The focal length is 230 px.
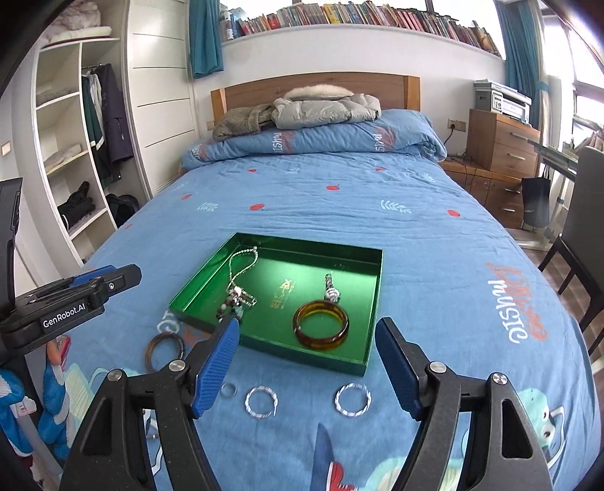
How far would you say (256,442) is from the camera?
0.624 feet

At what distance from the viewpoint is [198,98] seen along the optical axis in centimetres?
146.1

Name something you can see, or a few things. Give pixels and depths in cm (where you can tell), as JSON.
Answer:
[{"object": "wardrobe", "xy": [76, 151]}, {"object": "small watch", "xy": [331, 291], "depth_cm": 35.1}, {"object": "silver bead necklace", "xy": [242, 264]}, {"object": "green tray", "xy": [374, 287]}, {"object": "dark bangle", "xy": [165, 349]}, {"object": "amber bangle", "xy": [321, 327]}]

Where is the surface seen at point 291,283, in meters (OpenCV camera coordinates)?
(-0.026, 0.043, 0.387)

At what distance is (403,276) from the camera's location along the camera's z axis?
38.1cm

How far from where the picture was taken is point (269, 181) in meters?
0.835

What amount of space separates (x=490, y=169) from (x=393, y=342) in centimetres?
173.3

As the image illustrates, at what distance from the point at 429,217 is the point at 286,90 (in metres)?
1.439

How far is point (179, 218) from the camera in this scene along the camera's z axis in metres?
0.652

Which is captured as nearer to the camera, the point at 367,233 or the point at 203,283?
the point at 203,283

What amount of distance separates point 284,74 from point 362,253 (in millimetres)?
1637

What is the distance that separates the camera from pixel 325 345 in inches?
11.01

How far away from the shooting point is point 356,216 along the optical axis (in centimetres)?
56.7

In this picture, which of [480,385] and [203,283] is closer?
[480,385]

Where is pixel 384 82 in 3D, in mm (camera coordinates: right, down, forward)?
(536, -1223, 1216)

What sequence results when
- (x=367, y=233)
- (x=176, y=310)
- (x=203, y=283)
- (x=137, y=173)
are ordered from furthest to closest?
1. (x=137, y=173)
2. (x=367, y=233)
3. (x=203, y=283)
4. (x=176, y=310)

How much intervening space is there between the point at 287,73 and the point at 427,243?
63.62 inches

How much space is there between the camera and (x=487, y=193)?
4.024 ft
